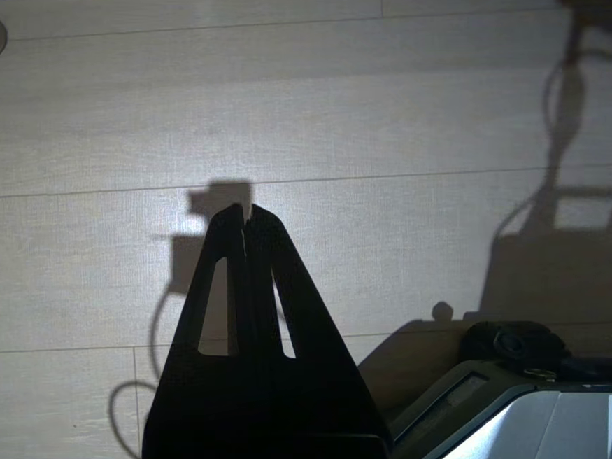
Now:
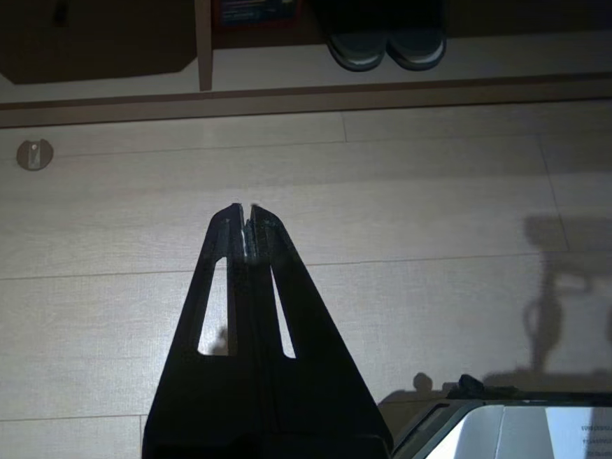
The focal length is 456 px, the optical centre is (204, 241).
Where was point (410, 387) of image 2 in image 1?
[429, 317]
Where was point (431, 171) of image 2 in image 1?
[485, 59]
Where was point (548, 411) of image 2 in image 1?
[611, 397]
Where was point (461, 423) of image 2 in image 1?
[506, 409]
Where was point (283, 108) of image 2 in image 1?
out of view
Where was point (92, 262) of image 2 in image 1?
[69, 178]
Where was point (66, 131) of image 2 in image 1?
[21, 4]
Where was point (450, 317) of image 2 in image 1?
[483, 240]
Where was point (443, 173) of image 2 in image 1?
[500, 62]
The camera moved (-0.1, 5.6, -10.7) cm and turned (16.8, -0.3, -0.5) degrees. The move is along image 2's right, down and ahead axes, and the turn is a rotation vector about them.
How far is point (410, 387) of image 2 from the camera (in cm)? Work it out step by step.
In image 1: (429, 317)
Lens distortion: small
Without the rotation = (429, 317) rotated by (-16.8, 0.3, 0.5) degrees = (454, 469)
Shift in y = 469 - 387 = 82 px
Pixels from centre = 469 - 241 = 228 px
Depth = (focal length × move down - pixels from centre × move ahead) / shift = (456 × 5.6 - 228 × (-10.7)) / 82 = (2553.6 - (-2439.6)) / 82 = 4993.2 / 82 = 60.9 cm
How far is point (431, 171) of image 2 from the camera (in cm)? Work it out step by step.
In image 1: (485, 59)
Lens distortion: small
Without the rotation = (485, 59) rotated by (-16.8, 0.3, 0.5) degrees = (470, 203)
Shift in x = 470 - 431 = 39 px
Pixels from centre = 470 - 204 = 266 px
Depth = (focal length × move right - pixels from centre × move ahead) / shift = (456 × (-0.1) - 266 × (-10.7)) / 39 = (-45.6 - (-2846.2)) / 39 = 2800.6 / 39 = 71.8 cm
